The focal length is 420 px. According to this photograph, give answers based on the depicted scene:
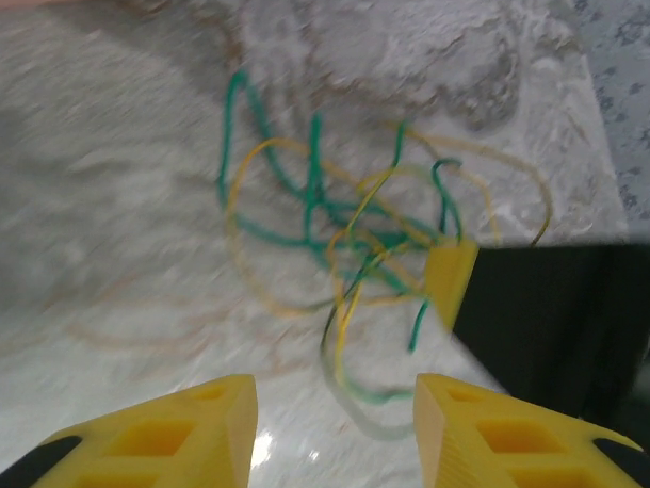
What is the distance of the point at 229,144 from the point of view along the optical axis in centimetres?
19.6

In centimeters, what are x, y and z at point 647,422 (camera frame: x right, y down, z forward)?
(7.2, 4.0, 9.3)

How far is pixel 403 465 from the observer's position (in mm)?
233

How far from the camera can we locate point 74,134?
0.529 ft

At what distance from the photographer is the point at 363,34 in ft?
0.821

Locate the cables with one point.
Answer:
(345, 224)

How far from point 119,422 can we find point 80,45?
6.24 inches

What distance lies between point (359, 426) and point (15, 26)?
23.1 cm

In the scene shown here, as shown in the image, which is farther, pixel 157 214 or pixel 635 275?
pixel 157 214

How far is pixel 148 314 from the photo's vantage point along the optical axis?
0.170 m

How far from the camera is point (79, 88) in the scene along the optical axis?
6.45 inches

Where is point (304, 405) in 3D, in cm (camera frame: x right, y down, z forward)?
(-1.0, 7.8, 20.3)

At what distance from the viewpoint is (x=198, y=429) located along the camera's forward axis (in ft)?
0.221

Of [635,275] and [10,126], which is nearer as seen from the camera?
[635,275]

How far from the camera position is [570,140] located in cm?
37.8

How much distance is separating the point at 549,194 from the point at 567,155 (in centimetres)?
5.5

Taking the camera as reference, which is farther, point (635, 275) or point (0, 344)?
point (0, 344)

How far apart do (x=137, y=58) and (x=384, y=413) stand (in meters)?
0.213
